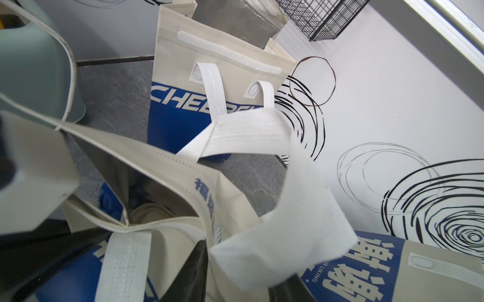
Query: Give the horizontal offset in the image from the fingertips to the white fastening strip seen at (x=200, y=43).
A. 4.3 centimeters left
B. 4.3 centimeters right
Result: A
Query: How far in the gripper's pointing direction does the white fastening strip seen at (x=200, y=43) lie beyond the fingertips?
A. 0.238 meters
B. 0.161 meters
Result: B
